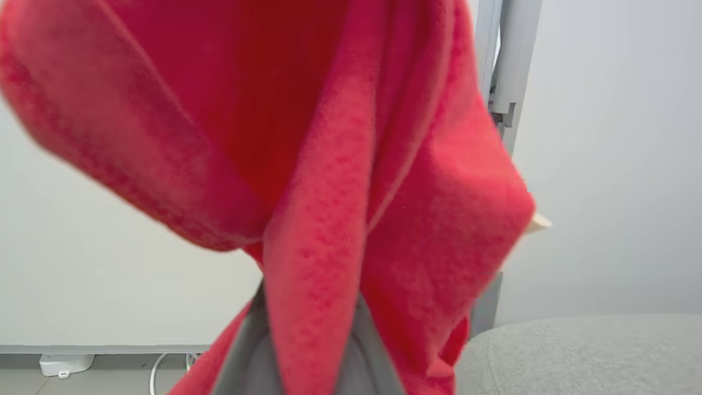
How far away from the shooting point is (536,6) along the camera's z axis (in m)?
0.55

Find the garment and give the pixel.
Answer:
[283,93]

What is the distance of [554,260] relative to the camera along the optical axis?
70.5 cm

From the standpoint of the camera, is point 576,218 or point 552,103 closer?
point 552,103

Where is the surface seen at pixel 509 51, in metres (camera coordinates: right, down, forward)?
(0.211, -0.195, 0.573)

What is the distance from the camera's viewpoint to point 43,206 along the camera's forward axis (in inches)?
23.31

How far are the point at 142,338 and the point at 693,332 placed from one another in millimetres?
783

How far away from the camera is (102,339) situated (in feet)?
2.28

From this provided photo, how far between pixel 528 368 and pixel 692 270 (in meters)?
0.58

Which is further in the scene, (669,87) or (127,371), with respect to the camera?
(127,371)

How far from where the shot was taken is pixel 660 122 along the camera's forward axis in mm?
618

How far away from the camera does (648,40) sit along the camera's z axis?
0.57 meters

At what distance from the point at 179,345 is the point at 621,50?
842 mm

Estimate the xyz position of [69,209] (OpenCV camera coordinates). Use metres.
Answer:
(-0.448, 0.018, 0.598)

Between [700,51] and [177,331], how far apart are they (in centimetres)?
91.3

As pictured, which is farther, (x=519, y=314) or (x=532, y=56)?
(x=519, y=314)

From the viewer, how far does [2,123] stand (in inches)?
21.24

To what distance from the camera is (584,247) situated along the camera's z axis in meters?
0.70
